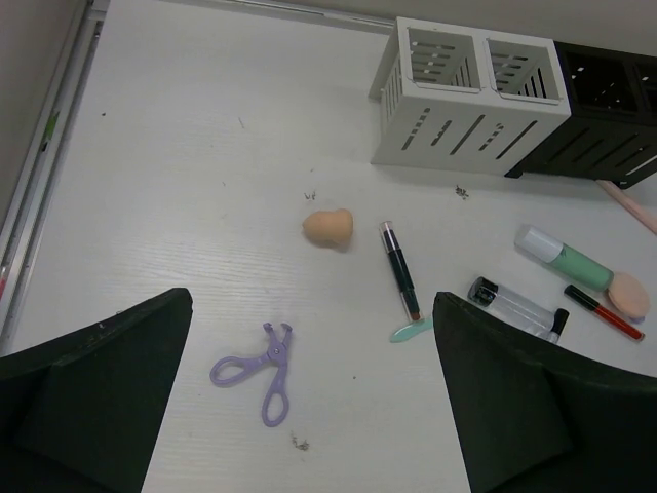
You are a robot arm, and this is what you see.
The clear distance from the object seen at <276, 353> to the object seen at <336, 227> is 9.9 cm.
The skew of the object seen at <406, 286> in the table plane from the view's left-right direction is 74°.
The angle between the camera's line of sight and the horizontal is 67°.
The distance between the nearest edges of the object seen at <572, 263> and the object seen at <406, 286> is 18.0 cm.
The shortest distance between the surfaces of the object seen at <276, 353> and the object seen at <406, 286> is 12.8 cm.
